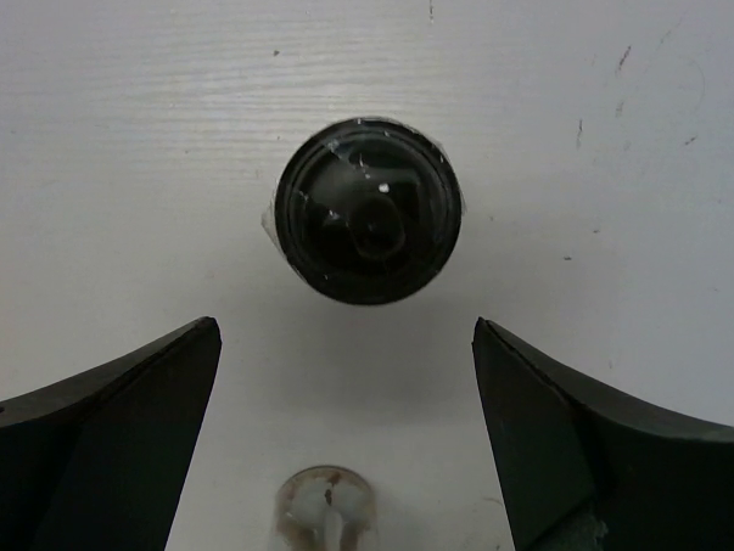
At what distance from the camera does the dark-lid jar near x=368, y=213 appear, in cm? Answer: 11.6 centimetres
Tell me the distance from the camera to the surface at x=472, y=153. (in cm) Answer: 25.8 centimetres
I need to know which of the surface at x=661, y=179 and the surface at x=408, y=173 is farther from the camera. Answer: the surface at x=661, y=179
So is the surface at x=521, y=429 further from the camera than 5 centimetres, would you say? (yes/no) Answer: yes
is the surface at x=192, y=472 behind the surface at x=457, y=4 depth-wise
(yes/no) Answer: yes
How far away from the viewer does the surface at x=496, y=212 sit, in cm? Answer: 26.6 centimetres
